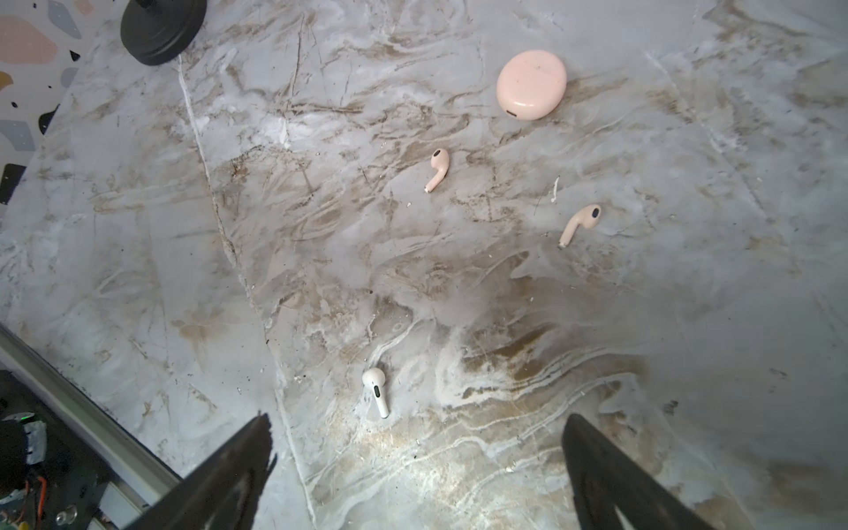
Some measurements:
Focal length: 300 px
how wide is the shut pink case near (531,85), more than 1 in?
Yes.

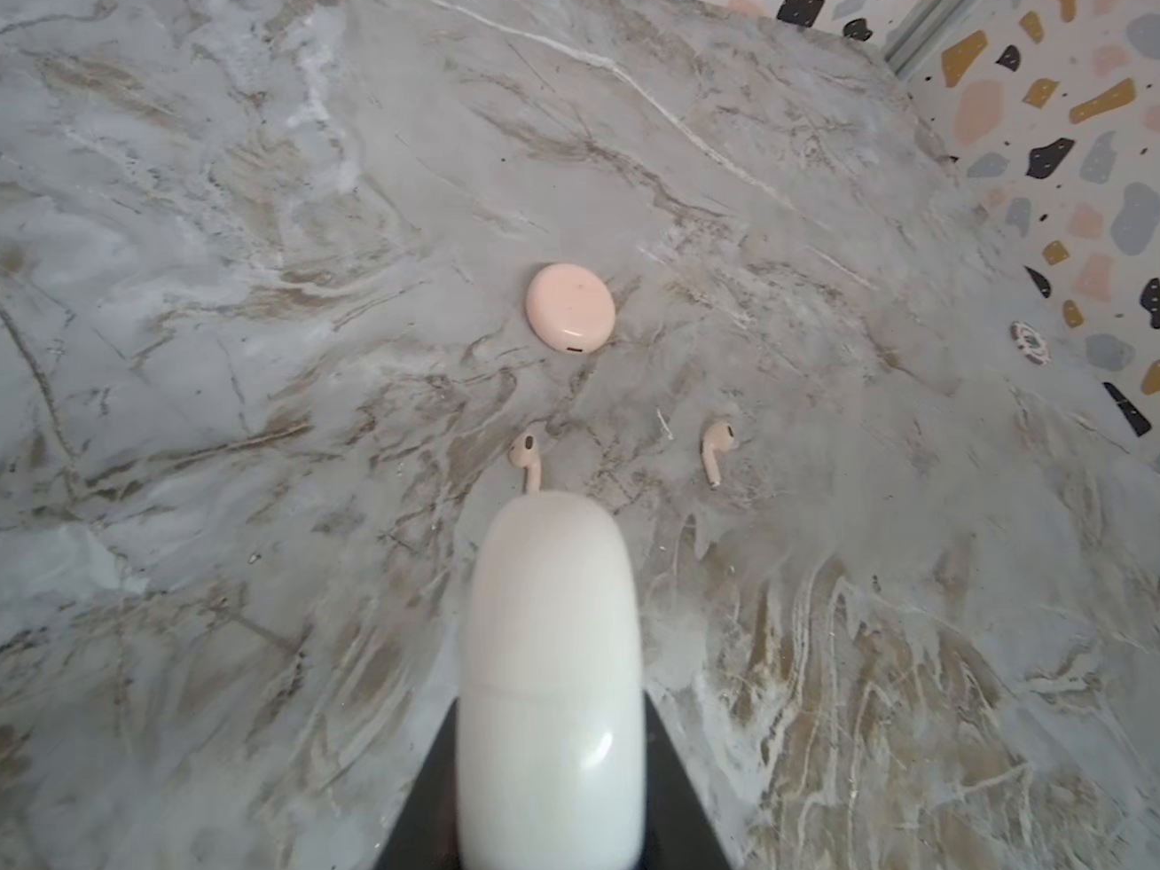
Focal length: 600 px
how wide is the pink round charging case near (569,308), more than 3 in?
No.

